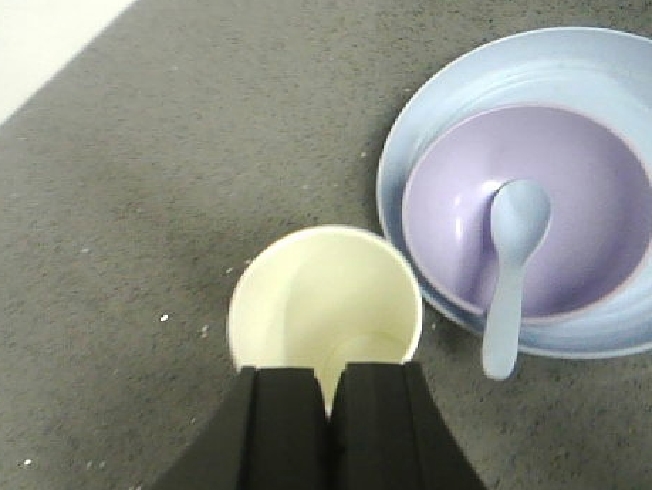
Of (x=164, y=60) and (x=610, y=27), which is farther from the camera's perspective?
(x=164, y=60)

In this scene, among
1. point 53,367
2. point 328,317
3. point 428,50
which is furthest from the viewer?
point 428,50

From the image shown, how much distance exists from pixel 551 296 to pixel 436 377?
0.275 feet

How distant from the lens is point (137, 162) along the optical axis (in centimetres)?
55.8

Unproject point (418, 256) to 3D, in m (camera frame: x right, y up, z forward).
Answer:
(0.053, -0.007, 0.401)

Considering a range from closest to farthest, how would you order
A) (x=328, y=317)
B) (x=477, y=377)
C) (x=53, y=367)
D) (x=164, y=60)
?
1. (x=328, y=317)
2. (x=477, y=377)
3. (x=53, y=367)
4. (x=164, y=60)

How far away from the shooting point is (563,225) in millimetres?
436

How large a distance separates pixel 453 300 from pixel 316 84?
9.35 inches

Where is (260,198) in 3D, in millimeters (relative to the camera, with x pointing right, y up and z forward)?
(-48, 34, 515)

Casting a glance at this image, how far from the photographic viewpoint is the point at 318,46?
565mm

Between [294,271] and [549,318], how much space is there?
0.460 feet

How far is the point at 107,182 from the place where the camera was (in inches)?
21.90

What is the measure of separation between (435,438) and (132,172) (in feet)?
1.624

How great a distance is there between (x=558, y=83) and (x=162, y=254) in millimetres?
307

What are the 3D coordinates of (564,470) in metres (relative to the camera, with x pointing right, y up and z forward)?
(0.131, -0.124, 0.389)

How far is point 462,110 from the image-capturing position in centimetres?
49.0

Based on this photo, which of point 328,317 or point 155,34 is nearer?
point 328,317

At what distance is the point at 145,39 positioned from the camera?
61.6cm

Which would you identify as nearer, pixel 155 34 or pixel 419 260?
pixel 419 260

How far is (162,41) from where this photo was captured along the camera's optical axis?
0.609 meters

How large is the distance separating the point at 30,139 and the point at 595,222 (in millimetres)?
452

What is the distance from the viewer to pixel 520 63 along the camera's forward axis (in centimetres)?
49.3

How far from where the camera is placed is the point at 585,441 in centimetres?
39.4
